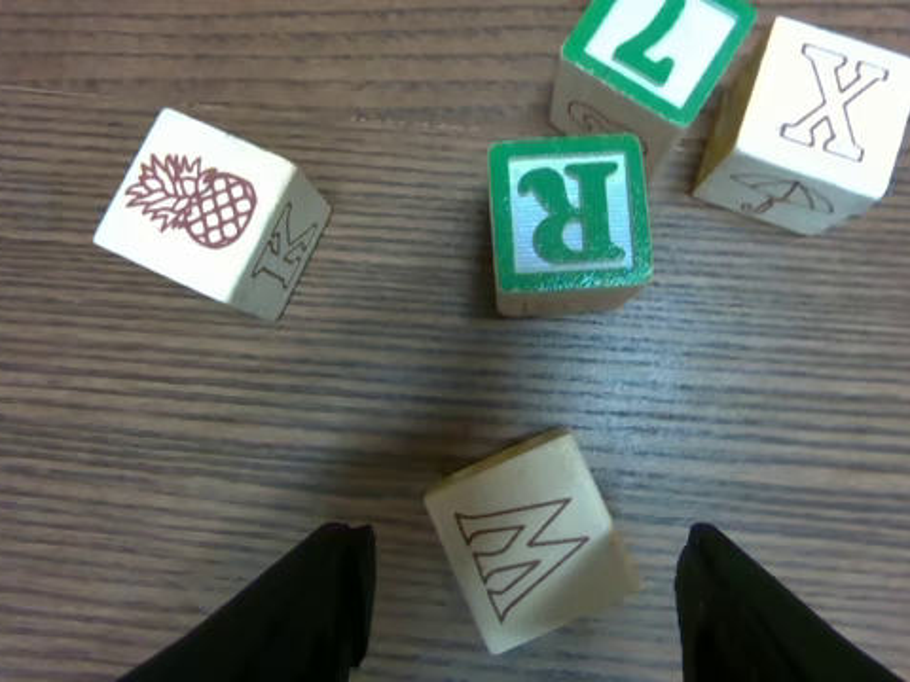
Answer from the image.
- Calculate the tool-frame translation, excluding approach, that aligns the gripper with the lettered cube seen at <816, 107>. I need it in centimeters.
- Right: 6.0 cm / up: 6.1 cm.
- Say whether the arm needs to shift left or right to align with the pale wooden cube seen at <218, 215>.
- Left.
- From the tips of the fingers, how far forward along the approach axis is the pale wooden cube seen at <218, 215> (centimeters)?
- 4.5 cm.
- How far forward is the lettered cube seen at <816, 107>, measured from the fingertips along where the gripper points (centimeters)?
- 5.5 cm.
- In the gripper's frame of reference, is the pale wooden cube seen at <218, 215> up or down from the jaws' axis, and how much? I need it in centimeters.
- Up: 4.3 cm.
